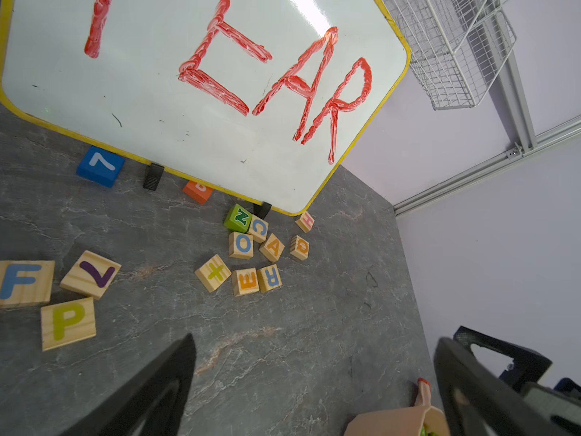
Operator: what's the real distance the point at (413, 244) to the point at (102, 43)
Answer in centimeters. Roughly is fine. Leave out the unit.
Robot: 84
Operator: Is the point at (21, 277) or the point at (299, 230) the nearer one?
Robot: point at (21, 277)
Operator: How far does the camera sit from the point at (145, 289) (centimeters)? Roughly is fine. Leave out the unit.
Robot: 26
Operator: How far do you reckon the point at (570, 160) is from the point at (299, 230) (centimeters)? Roughly is fine. Leave out the unit.
Robot: 72
Operator: distance camera the point at (102, 43)
Answer in centimeters. Roughly is fine. Leave out the unit.
Robot: 21
